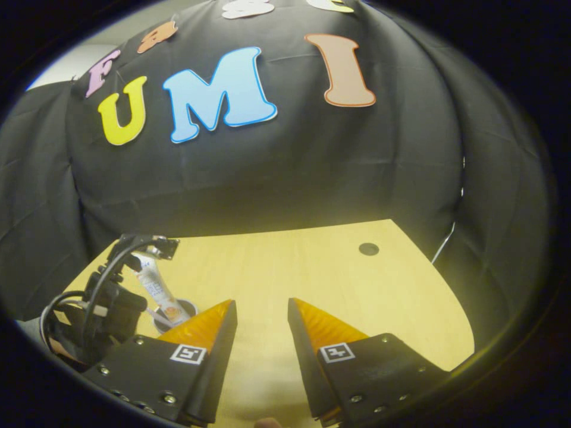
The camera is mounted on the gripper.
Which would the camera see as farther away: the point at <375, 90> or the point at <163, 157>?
the point at <163, 157>
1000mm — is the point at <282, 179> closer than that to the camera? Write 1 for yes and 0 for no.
1
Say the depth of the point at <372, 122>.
401mm
